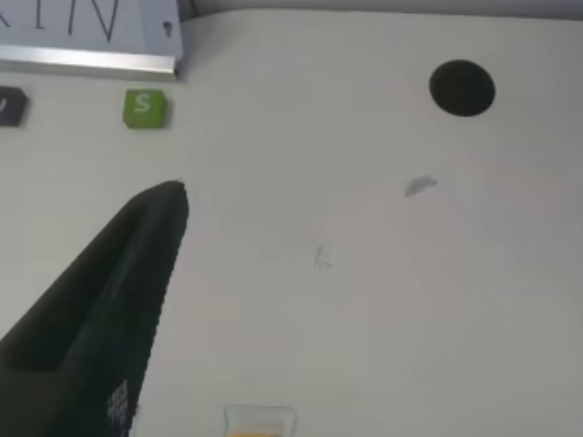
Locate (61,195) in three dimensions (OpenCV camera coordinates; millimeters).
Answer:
(-184, -18, 463)

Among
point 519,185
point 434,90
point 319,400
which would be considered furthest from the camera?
point 434,90

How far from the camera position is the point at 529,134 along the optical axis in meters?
0.46

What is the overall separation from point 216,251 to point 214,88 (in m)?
0.15

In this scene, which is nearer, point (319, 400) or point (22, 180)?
point (319, 400)

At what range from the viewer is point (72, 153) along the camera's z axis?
1.564ft

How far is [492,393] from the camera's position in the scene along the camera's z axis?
15.32 inches

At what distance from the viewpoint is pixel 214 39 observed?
511mm

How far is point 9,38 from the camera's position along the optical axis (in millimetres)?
494

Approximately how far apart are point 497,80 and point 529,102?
0.115 ft

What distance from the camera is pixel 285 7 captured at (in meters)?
0.52

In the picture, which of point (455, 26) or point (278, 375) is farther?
point (455, 26)

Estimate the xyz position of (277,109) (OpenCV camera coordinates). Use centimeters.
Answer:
(-1.1, -9.5, 48.3)

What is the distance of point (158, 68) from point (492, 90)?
29.2 centimetres

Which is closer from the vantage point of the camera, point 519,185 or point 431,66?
point 519,185

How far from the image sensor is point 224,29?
0.52 metres

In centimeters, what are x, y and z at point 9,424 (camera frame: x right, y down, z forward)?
(-3.5, 2.6, 7.2)

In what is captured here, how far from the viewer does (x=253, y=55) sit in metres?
0.50

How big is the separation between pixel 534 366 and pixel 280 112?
0.957ft

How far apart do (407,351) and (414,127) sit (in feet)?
0.63

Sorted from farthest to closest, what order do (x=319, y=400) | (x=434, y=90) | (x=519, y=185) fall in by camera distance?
(x=434, y=90) → (x=519, y=185) → (x=319, y=400)

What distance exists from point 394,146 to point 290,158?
0.09m

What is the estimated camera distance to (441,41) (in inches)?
19.71
